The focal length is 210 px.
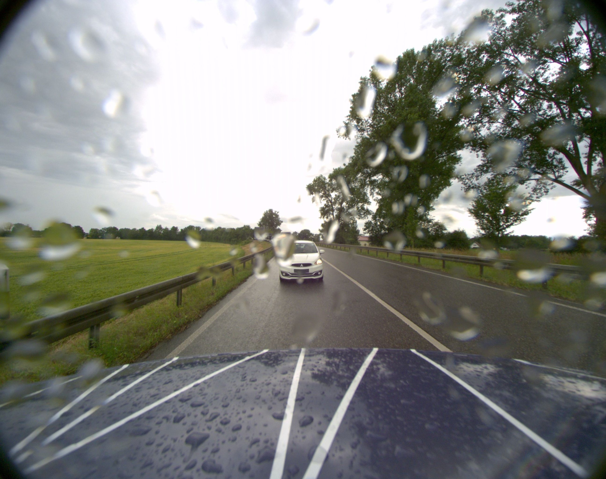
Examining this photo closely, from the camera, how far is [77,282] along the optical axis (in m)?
13.7

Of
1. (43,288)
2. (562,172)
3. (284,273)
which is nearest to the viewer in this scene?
(284,273)

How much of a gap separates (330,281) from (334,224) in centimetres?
5836

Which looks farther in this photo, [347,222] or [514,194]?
[347,222]

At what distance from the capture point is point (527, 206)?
549 inches

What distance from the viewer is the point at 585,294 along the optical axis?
18.8 ft

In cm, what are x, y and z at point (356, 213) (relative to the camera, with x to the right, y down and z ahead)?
(1490, -807, 6033)

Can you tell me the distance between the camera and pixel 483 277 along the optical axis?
7.66 m

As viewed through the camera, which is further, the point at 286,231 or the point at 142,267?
the point at 286,231

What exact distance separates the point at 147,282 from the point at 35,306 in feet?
16.2

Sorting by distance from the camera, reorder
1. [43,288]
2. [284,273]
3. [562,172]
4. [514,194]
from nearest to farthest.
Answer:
[284,273]
[43,288]
[514,194]
[562,172]

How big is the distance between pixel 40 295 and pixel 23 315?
4098 mm

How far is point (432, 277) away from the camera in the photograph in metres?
8.37

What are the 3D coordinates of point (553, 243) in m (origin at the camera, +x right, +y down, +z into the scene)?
(28.03, 0.23, 23.98)

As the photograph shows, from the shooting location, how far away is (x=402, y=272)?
9840mm

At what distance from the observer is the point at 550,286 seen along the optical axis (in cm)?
700

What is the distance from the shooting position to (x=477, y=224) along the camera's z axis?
15916 mm

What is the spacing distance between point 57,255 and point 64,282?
30.1 meters

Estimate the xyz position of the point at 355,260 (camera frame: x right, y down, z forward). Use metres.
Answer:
(3.75, 1.32, 15.38)

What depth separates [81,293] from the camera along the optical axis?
11.2 m

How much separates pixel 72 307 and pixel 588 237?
4770cm

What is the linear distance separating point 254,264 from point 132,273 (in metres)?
12.5

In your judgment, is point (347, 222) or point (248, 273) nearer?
point (248, 273)
